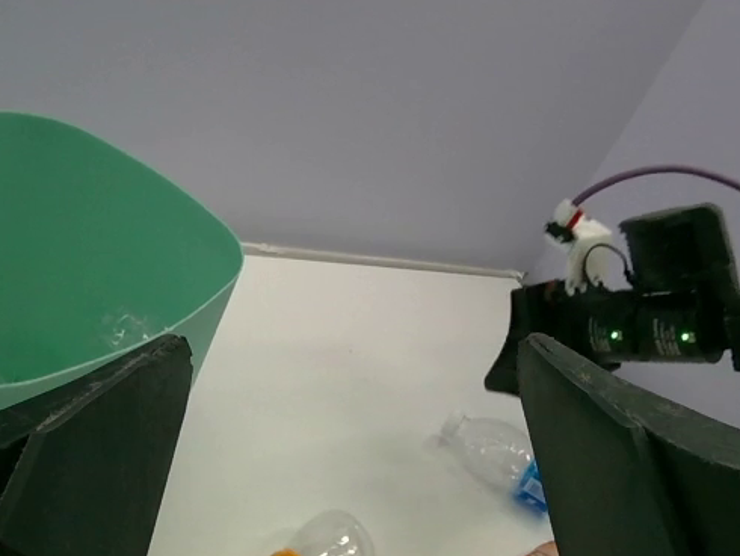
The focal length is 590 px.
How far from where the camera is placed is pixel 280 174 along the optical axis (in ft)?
2.722

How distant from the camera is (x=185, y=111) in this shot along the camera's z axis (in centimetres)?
72.1

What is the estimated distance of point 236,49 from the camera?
0.697 metres

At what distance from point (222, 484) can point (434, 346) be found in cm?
39.0

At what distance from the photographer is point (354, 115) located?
816mm

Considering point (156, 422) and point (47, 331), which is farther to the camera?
point (47, 331)

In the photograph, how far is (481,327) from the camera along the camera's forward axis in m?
0.926

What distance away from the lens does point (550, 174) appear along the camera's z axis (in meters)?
1.043

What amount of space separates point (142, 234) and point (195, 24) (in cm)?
36.3

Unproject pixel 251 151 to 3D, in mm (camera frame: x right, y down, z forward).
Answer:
(-158, -168, 790)

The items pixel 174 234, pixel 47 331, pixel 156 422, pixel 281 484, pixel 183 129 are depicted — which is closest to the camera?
pixel 156 422

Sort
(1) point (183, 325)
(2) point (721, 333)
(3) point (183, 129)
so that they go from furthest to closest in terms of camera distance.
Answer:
(3) point (183, 129) > (2) point (721, 333) > (1) point (183, 325)

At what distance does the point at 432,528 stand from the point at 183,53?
581mm

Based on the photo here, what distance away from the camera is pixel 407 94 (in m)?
0.826

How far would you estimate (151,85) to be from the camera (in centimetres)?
68.6

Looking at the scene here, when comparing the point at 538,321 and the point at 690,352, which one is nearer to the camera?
the point at 690,352

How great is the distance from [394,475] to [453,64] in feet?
1.820

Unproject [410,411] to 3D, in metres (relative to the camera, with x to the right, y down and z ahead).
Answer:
(0.047, 0.158, 0.698)

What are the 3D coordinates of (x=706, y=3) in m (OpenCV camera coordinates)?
(0.532, -0.434, 0.920)

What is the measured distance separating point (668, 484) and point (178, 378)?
0.107 metres

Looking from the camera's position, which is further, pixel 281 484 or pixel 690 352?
pixel 281 484

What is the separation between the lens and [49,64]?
0.631 meters

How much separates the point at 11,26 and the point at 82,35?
6.5cm
